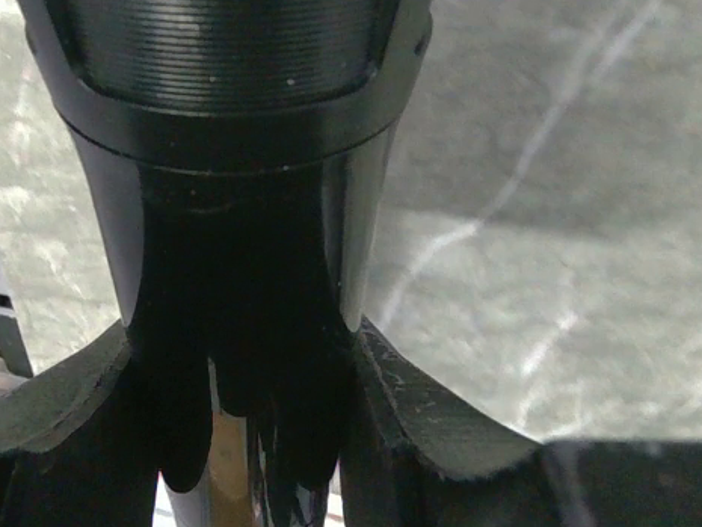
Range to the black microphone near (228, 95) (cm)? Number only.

5.9

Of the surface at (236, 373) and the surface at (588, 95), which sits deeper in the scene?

surface at (588, 95)

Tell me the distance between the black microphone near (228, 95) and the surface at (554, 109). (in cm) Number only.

11.7

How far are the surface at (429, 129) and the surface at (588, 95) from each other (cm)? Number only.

3.7

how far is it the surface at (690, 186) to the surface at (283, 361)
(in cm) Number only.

11.8

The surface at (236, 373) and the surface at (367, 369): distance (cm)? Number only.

2.1

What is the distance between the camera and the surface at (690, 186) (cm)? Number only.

16.1

